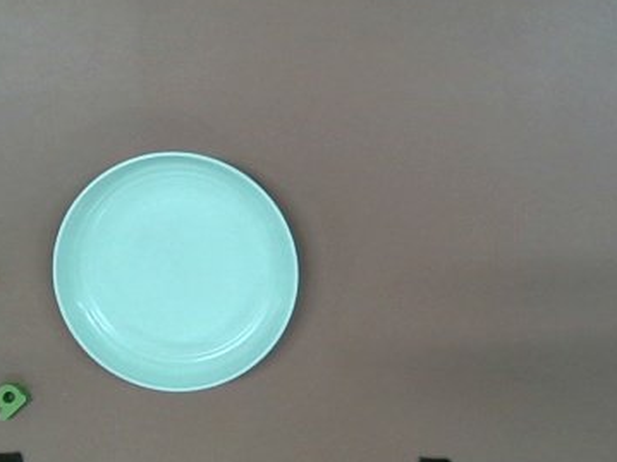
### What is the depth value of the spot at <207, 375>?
553 millimeters

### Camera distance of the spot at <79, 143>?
535 millimeters

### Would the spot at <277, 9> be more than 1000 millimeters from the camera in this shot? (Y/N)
N

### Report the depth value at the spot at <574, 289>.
571 millimeters

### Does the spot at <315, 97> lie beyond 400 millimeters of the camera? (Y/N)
Y

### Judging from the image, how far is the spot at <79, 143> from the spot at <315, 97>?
196 millimeters

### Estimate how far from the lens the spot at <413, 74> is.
537 millimeters

